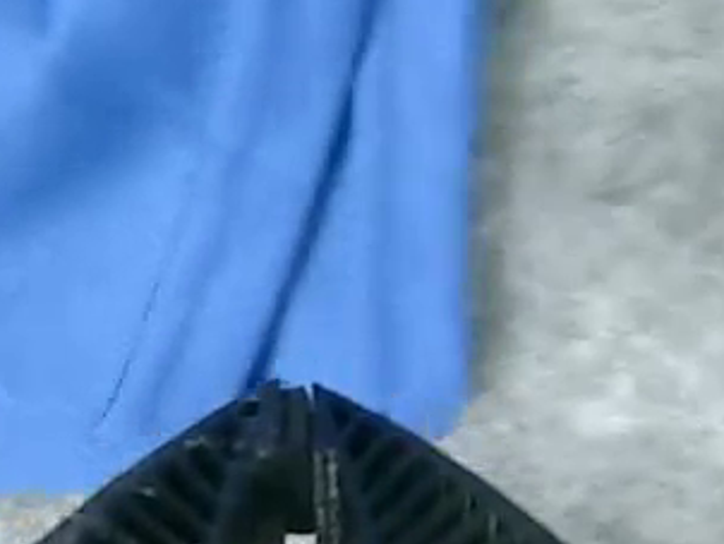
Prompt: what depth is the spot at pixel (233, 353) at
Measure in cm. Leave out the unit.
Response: 17.3

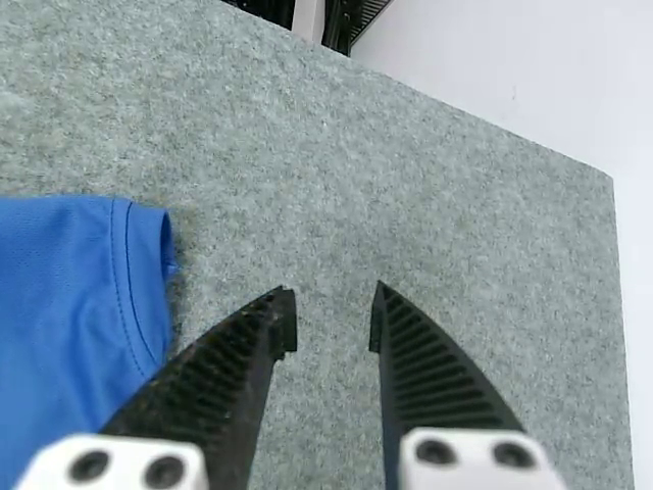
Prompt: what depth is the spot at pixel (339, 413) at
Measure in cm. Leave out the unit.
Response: 27.1

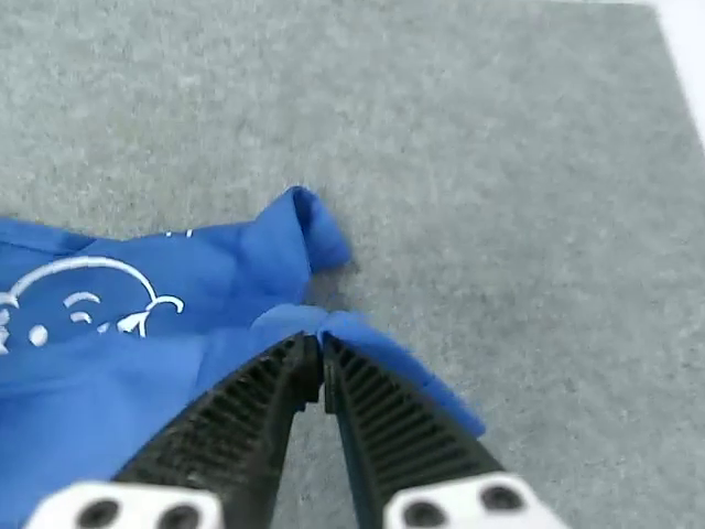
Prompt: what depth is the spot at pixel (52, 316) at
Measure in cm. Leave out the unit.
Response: 27.4

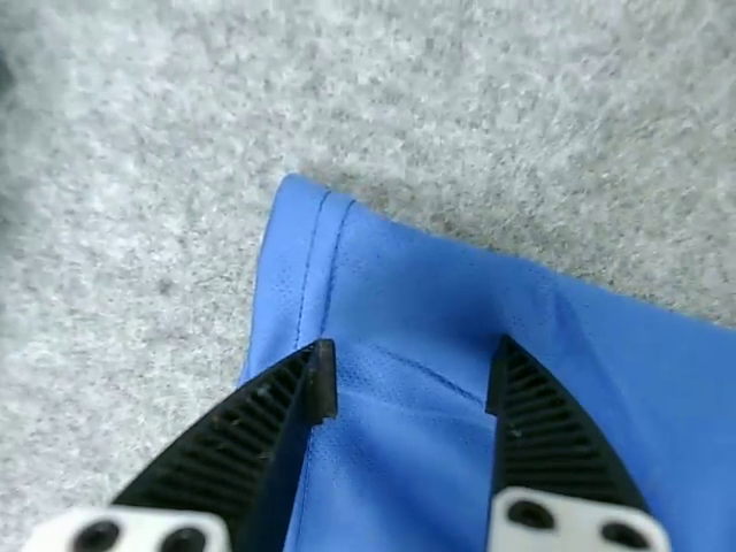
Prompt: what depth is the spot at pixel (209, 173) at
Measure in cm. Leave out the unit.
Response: 12.4

